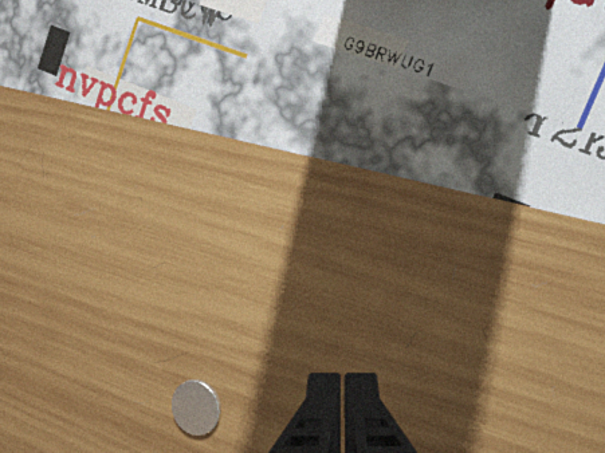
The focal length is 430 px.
Relative to my fingers, the coin seen at (196, 406) is on my left.
Along where the gripper points, the separation between its tips and the coin seen at (196, 406) is 0.06m.
Seen from the wrist camera, the surface at (490, 24) is offset from the fingertips by 0.05m to the right.
To line up with the surface at (203, 99), the gripper must shift left.
In the wrist camera image, pointing straight at the coin seen at (196, 406) requires the gripper to move down.
To point right at the surface at (203, 99), the image-frame shift for the gripper is up.
